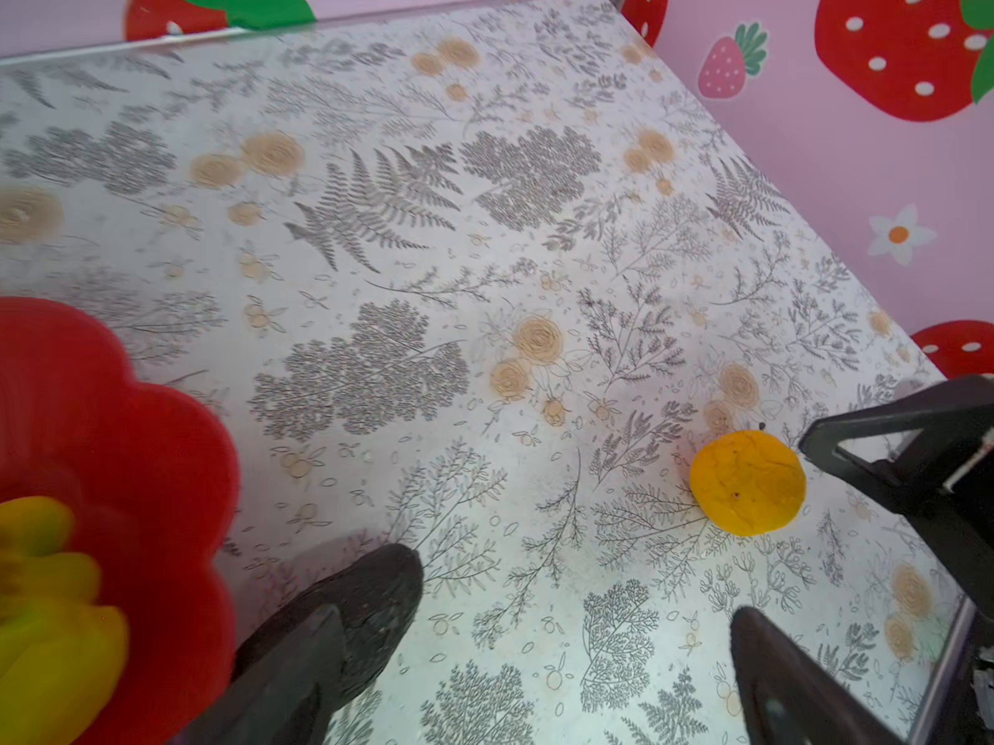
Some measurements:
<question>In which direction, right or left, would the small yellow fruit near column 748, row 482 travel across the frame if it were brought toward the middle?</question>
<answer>Left</answer>
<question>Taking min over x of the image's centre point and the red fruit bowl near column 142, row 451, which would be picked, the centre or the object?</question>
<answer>The object</answer>
